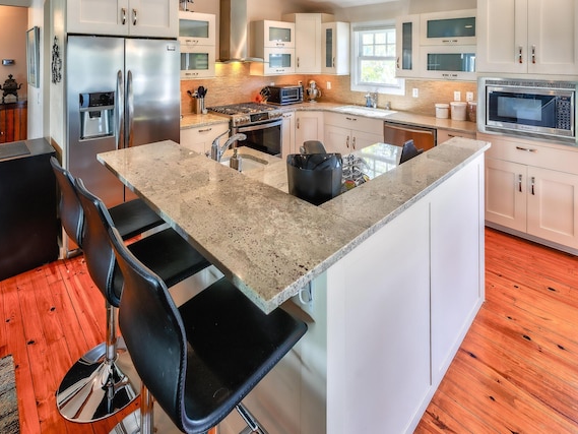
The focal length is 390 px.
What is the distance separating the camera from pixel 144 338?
3.21 feet

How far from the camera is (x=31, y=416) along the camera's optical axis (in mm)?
1823

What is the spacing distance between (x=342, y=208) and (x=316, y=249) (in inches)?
12.8

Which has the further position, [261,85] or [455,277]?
[261,85]

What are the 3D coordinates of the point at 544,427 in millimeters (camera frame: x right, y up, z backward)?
(1142, -938, -1715)

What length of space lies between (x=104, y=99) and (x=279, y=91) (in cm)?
265

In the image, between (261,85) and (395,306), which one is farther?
(261,85)

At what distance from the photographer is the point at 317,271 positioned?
901mm

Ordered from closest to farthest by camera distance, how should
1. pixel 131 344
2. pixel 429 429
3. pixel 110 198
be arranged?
pixel 131 344 → pixel 429 429 → pixel 110 198

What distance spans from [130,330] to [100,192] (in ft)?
8.35

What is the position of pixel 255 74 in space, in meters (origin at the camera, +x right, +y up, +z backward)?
(-0.45, 1.92, -5.24)

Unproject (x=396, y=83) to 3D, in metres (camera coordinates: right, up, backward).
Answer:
(1.41, 1.74, -5.04)

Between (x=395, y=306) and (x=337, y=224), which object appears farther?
(x=395, y=306)

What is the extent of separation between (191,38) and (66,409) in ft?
12.1

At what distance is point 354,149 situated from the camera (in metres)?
4.95

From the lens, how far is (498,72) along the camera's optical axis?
331cm

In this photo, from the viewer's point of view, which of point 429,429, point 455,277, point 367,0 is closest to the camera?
point 429,429

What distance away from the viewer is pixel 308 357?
118cm

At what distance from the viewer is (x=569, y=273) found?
3.00 m

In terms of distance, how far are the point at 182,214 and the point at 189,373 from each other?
467 mm

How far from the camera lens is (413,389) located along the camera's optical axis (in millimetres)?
1674

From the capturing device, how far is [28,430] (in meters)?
1.75

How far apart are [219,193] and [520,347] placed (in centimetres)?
197
